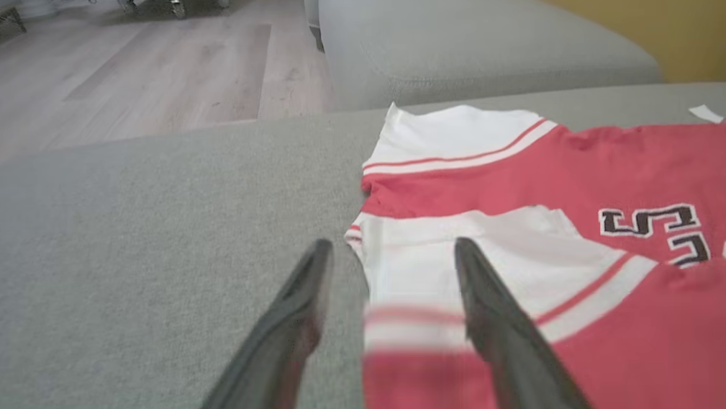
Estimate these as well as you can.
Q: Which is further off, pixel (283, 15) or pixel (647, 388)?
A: Pixel (283, 15)
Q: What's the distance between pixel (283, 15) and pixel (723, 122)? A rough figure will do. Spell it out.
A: Two hundred thirty-four centimetres
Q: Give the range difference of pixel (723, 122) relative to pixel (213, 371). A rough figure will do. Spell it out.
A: Twelve centimetres
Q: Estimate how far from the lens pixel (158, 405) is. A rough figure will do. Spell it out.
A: Fourteen centimetres
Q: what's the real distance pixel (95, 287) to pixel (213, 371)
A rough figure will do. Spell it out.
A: Nine centimetres
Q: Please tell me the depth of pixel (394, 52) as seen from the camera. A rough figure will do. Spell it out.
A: Fifty-nine centimetres
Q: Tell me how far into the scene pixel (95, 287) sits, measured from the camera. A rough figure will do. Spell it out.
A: Twenty centimetres
